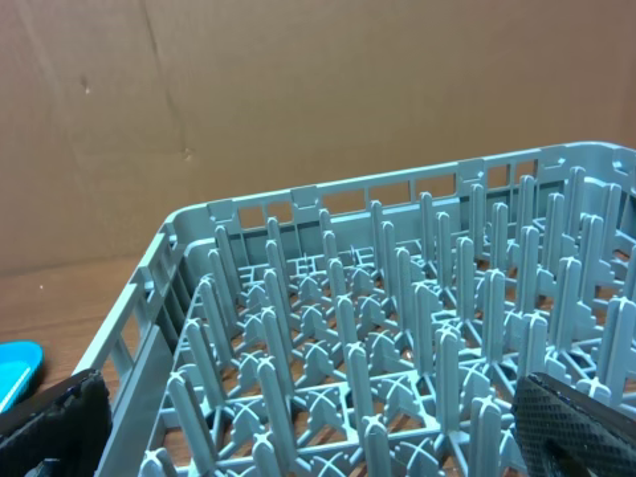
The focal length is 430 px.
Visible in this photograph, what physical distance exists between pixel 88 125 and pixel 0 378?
317 millimetres

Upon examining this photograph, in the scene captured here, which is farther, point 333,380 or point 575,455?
point 333,380

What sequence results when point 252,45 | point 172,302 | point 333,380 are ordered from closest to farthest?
point 333,380 → point 172,302 → point 252,45

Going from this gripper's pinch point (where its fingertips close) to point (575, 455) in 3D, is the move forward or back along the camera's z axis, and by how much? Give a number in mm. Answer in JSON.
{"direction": "back", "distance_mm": 20}

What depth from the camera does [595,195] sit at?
464mm

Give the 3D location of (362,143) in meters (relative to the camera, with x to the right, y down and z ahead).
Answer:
(0.060, -0.128, 0.580)

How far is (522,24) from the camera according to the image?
526 mm

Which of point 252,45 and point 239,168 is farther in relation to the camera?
point 239,168

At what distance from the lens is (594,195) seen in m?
0.466

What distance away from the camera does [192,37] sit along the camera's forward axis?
51.2cm

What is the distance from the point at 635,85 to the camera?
1.847ft

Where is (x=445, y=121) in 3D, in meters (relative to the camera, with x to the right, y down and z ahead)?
(0.170, -0.156, 0.572)

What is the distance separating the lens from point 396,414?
31.2 cm

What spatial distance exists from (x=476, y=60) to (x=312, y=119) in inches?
8.65

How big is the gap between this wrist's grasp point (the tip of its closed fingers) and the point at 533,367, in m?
0.211

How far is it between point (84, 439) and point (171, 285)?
0.335 metres

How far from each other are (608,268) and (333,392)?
0.292 metres

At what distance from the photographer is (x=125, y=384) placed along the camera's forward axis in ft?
0.952

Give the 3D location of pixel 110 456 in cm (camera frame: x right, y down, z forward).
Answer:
(-12.0, 12.6, 24.6)

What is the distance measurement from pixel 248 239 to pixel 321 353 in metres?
0.188

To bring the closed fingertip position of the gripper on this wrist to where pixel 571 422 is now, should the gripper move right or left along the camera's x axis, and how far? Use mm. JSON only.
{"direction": "right", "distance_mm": 46}

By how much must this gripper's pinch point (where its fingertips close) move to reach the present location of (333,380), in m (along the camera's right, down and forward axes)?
(0.014, 0.083, 0.262)

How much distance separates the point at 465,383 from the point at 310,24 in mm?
434

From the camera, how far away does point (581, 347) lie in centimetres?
33.0

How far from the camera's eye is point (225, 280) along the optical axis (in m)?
0.469

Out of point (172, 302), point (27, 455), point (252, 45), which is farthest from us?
point (252, 45)

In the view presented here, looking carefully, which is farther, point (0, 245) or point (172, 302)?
point (0, 245)
